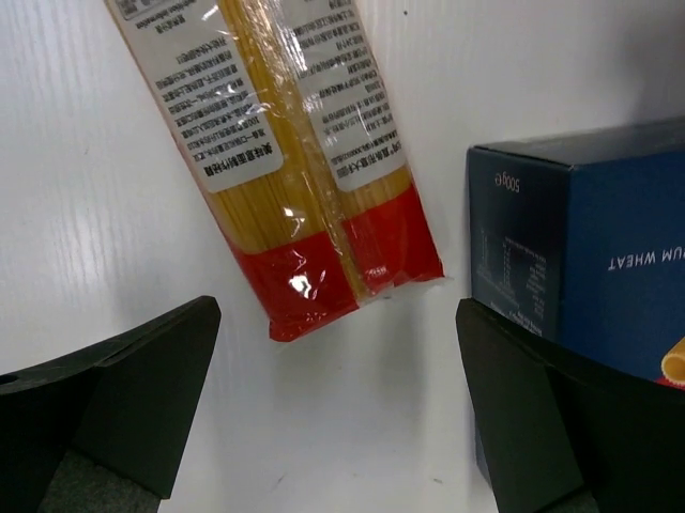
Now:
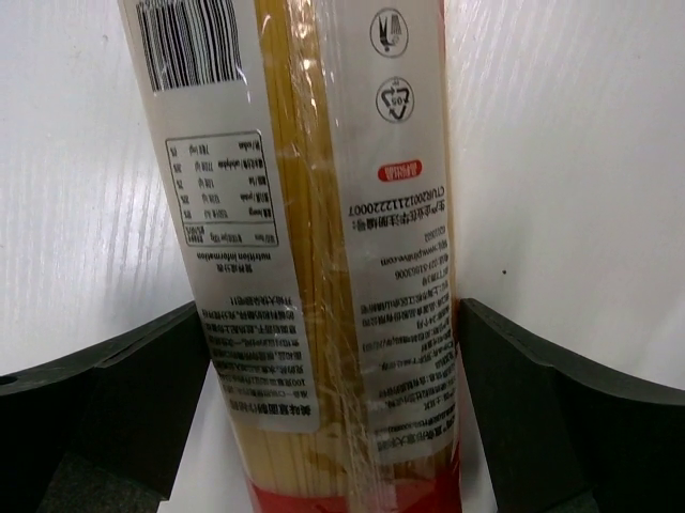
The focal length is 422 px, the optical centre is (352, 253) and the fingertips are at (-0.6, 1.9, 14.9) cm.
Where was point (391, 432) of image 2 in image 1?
[345, 158]
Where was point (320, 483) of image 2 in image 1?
[302, 225]
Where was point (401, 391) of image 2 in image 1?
[341, 116]
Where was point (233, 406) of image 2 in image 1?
[209, 173]
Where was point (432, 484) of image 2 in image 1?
[396, 204]
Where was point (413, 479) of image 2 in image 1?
[377, 202]
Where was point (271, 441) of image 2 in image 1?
[249, 194]
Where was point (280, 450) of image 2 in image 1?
[259, 199]
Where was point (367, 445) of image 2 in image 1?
[330, 175]
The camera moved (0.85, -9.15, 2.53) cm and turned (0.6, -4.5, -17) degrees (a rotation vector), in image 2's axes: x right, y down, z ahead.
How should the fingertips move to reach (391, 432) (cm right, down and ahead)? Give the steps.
Same point in image 1: (345, 158)
Lens distortion: small
With the camera's turn undone = (345, 158) rotated by (-0.6, 4.5, 17) degrees = (405, 169)
Disparity in y = 169 - 432 = -263 px
Pixels from centre = 169 - 253 = -84 px
Depth = (focal length * move down - pixels from centre * move ahead) / disparity = (422 * (-9.15) - (-84) * 2.53) / (-263) = (-3861.3 - (-212.52)) / (-263) = -3648.78 / (-263) = 13.9 cm
Right of the camera = (x - centre x) * depth / focal length = (391 - 352) * 13.9 / 422 = 1.3 cm
Down from the camera = (y - centre y) * depth / focal length = (432 - 253) * 13.9 / 422 = 5.9 cm
From the fingertips = (right, down, depth) - fingertips = (1.3, 5.9, 13.9) - (-0.6, 1.9, 14.9) = (1.9, 4.0, -1.0) cm
Would the fingertips close on that exact spot? no
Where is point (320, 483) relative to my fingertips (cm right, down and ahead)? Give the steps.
Same point in image 1: (302, 225)
Lens distortion: small
With the camera's turn undone = (302, 225) rotated by (-0.6, 4.5, 17) degrees = (345, 221)
Disparity in y = 221 - 483 = -262 px
Pixels from centre = 221 - 253 = -32 px
Depth = (focal length * move down - pixels from centre * move ahead) / disparity = (422 * (-9.15) - (-32) * 2.53) / (-262) = (-3861.3 - (-80.96)) / (-262) = -3780.34 / (-262) = 14.4 cm
Right of the camera ~ -1.1 cm
Down from the camera ~ 8.0 cm
From the fingertips = (right, down, depth) - fingertips = (-1.1, 8.0, 14.4) - (-0.6, 1.9, 14.9) = (-0.5, 6.1, -0.5) cm
Would the fingertips close on that exact spot? no
